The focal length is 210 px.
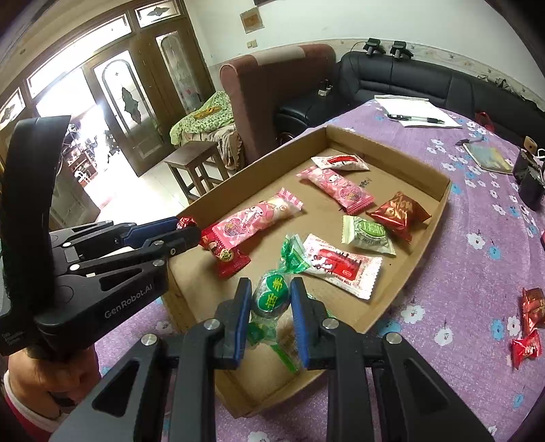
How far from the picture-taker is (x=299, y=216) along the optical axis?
0.746ft

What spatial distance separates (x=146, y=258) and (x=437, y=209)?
272 millimetres

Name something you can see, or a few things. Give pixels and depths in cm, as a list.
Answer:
- green twist-wrapped candy [272, 295]: 11.0 cm

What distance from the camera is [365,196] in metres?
0.212

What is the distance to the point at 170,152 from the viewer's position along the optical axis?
2.663 metres

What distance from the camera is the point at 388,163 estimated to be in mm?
238

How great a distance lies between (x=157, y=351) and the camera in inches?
2.26

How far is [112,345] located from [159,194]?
210.4 centimetres

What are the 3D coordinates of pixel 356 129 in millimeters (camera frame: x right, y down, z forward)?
(159, -186, 338)

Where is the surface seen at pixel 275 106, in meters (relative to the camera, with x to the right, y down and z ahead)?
(0.024, -0.793, 1.191)

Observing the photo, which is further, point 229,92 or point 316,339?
point 229,92

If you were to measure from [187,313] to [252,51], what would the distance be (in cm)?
267.6

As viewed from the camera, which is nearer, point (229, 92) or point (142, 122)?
point (229, 92)

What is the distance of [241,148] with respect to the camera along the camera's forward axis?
1406 millimetres

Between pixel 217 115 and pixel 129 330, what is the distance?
6.795 feet

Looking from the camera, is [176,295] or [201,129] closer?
[176,295]

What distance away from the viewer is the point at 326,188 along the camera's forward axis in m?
0.229

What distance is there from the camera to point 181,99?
242.9cm
